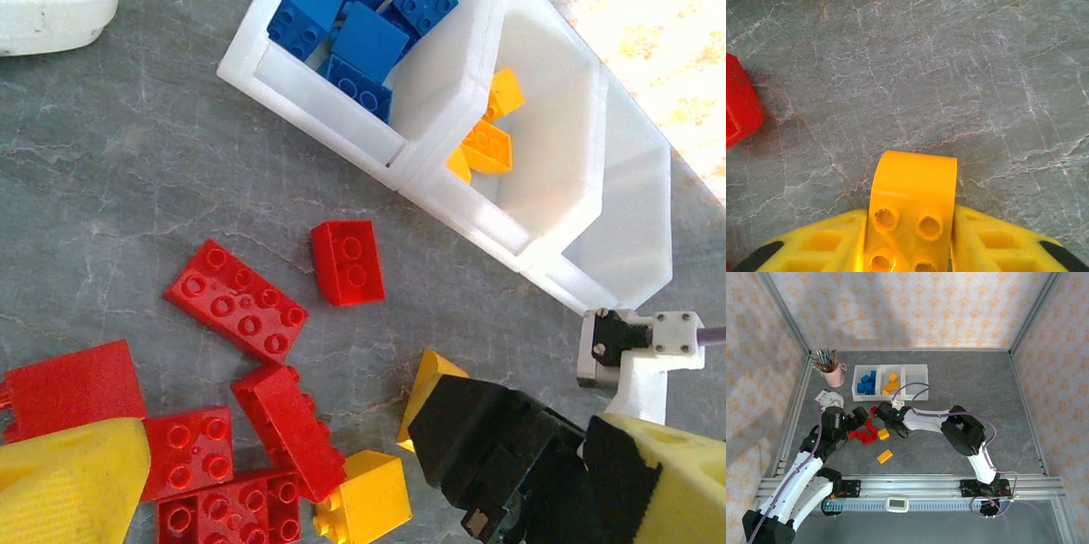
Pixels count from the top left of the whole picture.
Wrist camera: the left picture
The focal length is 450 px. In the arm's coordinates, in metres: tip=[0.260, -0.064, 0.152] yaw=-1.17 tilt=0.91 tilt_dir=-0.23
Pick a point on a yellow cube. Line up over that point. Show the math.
Yellow cube: pixel (366, 499)
Going straight down, the gripper lands at: (192, 410)
Error right in the picture ≈ 0.083 m
Error up in the picture ≈ -0.045 m
Picture right, in the arm's axes = (cos(yaw), sin(yaw)) = (cos(-1.17), sin(-1.17)) = (0.390, -0.921)
Picture up, in the arm's axes = (-sin(yaw), cos(yaw)) = (0.921, 0.390)
Move = error right × picture right + error up × picture up = 0.083 × (0.390, -0.921) + (-0.045) × (0.921, 0.390) = (-0.009, -0.094) m
Goal = tip + move = (0.260, -0.064) + (-0.009, -0.094) = (0.251, -0.158) m
Distance to move = √((-0.009)² + (-0.094)²) = 0.094 m
Lined up already (within 0.02 m)? 0.094 ≥ 0.02, so no
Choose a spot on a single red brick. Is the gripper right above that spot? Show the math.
Single red brick: pixel (346, 261)
Going straight down, the gripper lands at: (192, 410)
Error right in the picture ≈ 0.077 m
Error up in the picture ≈ 0.077 m
Picture right, in the arm's axes = (cos(yaw), sin(yaw)) = (cos(-1.17), sin(-1.17)) = (0.390, -0.921)
Picture up, in the arm's axes = (-sin(yaw), cos(yaw)) = (0.921, 0.390)
Move = error right × picture right + error up × picture up = 0.077 × (0.390, -0.921) + 0.077 × (0.921, 0.390) = (0.101, -0.041) m
Goal = tip + move = (0.260, -0.064) + (0.101, -0.041) = (0.361, -0.105) m
Distance to move = √(0.101² + (-0.041)²) = 0.109 m
Lined up (within 0.02 m)? 0.109 ≥ 0.02, so no
